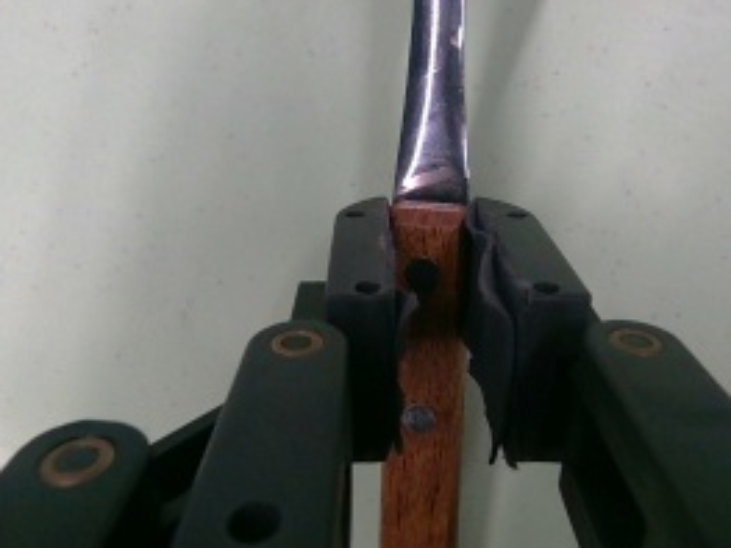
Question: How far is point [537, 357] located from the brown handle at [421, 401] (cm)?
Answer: ~3.3 cm

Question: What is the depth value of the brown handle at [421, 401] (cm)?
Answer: 10.3 cm from the camera.

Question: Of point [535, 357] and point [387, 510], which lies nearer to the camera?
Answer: Point [535, 357] is closer to the camera.

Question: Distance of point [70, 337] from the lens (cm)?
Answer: Depth: 13.7 cm.

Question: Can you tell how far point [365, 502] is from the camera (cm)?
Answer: Close to 13.4 cm.

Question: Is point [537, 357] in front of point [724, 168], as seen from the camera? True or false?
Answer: True

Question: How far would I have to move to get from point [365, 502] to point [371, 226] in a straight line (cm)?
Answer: Looks like 7.0 cm.

